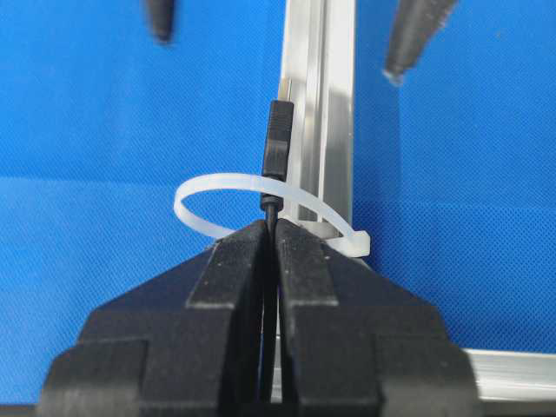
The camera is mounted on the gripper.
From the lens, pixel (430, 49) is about two hundred sixty-six millimetres away.
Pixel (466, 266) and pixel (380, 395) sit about one hundred seventy-three millimetres from each other.
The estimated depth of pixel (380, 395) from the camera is sixty-four millimetres.
